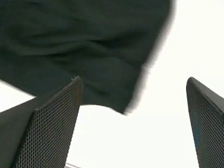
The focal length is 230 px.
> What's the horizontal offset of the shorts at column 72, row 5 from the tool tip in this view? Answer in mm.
It's 87 millimeters left.
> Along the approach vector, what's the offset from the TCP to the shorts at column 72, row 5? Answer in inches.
Approximately 6.2 inches.
